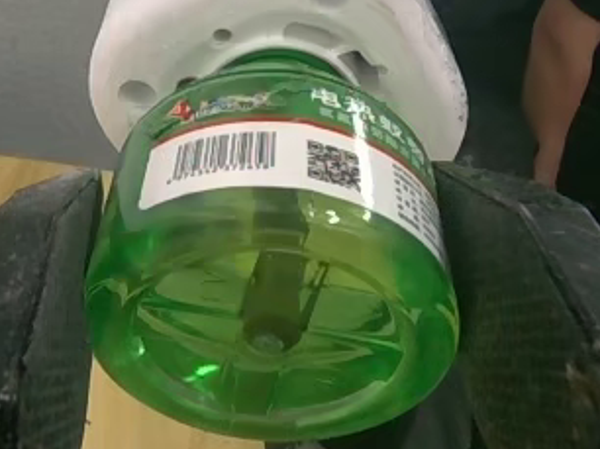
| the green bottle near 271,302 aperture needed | 3.9 centimeters |
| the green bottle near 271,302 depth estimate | 8.4 centimeters |
